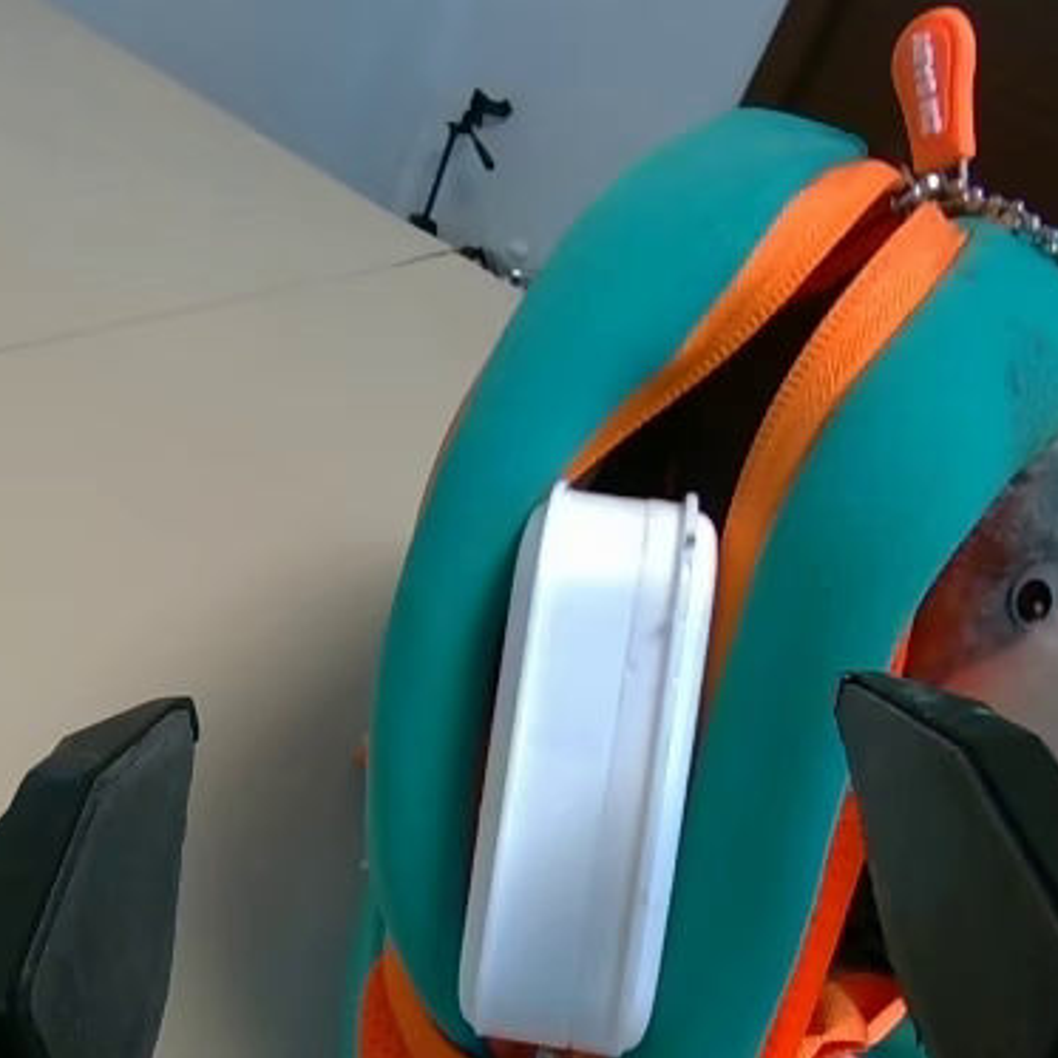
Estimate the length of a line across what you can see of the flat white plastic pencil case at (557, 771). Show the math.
Physical size: about 2.9 cm
Endpoints: (489, 762), (685, 789)
Apparent size = sqrt((685 - 489)^2 + (789 - 762)^2) = 198 px
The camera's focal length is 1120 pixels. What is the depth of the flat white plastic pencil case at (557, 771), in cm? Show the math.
Distance from the camera = focal length * physical size / apparent size = 1120 * 2.9 / 198 = 16.4 cm
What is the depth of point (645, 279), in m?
0.17
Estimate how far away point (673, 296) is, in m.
0.17
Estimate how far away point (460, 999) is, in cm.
17.7
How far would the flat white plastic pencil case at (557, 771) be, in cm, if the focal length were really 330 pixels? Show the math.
Distance from the camera = focal length * physical size / apparent size = 330 * 2.9 / 198 = 4.8 cm
